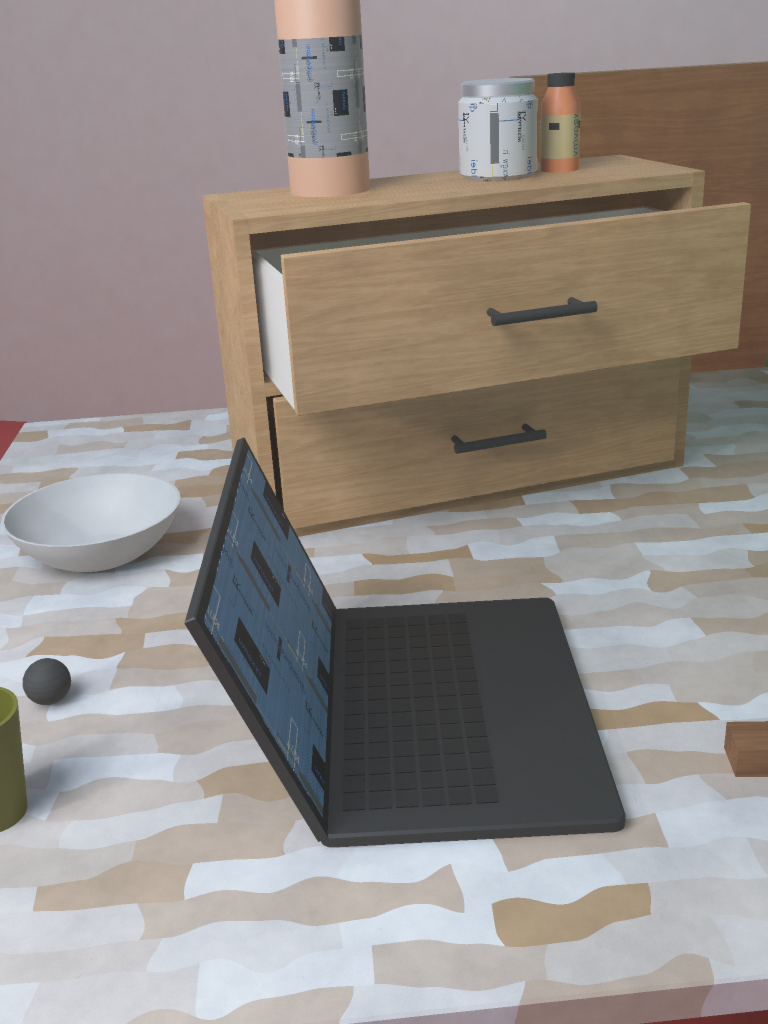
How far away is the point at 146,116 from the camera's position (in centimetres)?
370.1

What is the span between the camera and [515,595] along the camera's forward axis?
1045mm

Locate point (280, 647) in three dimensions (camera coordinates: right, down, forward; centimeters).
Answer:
(-7.7, 10.1, 79.8)

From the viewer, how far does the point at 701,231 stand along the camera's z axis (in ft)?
3.480

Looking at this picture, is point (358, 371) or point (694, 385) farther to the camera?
point (694, 385)

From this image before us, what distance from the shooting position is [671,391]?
4.105 ft

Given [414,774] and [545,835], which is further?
[414,774]

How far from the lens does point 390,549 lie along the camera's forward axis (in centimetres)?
114.8

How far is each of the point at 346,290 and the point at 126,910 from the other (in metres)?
0.554

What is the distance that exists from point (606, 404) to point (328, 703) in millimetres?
551

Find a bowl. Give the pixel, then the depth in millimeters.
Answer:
[92,520], 1223 millimeters

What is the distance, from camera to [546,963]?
641mm

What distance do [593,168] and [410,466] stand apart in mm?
409

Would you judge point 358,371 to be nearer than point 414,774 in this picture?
No

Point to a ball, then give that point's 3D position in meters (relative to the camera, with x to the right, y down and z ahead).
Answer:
[46,681], at (-0.282, 0.142, 0.893)

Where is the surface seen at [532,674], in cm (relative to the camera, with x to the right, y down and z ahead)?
(12.5, 13.7, 89.8)

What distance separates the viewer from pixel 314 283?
3.151 ft

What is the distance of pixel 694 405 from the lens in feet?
4.944

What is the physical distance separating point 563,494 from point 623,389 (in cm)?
13.9
